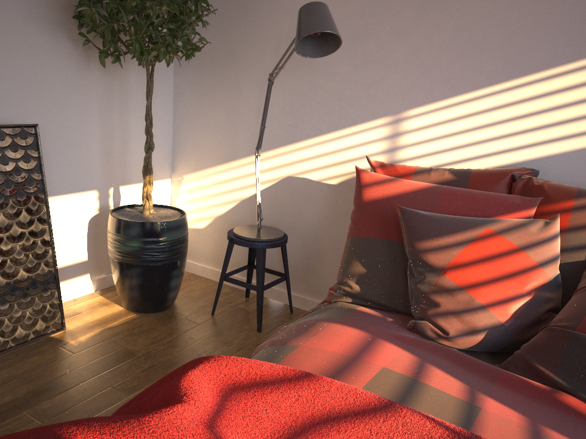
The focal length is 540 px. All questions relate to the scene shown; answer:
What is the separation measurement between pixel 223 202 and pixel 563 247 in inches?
79.5

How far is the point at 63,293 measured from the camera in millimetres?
3015

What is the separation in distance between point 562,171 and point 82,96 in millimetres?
2398

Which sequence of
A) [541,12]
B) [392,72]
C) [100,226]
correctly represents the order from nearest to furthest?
[541,12] → [392,72] → [100,226]

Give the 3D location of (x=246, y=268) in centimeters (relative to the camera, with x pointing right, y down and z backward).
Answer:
(-27, 29, -317)

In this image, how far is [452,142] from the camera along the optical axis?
2611 mm

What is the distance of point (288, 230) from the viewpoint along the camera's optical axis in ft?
10.5

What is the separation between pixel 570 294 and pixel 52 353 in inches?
87.5

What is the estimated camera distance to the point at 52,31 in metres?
2.70

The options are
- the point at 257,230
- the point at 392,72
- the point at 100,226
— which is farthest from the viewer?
the point at 100,226

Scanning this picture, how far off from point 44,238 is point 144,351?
73 cm

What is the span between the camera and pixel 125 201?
130 inches

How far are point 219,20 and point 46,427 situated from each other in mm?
2558

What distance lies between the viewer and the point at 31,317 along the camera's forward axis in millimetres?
2566

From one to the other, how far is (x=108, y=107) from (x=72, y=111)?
23 cm

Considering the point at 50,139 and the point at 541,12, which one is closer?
the point at 541,12

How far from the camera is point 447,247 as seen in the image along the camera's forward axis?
1.90 metres

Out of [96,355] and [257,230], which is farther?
[257,230]

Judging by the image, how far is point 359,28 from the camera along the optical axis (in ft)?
9.06

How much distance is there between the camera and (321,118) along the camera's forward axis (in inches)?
116

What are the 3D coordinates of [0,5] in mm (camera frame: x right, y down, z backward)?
(-1308, -955, -2465)

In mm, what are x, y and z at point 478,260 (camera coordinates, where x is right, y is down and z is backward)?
(640, 140, -1858)

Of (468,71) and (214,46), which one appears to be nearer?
(468,71)
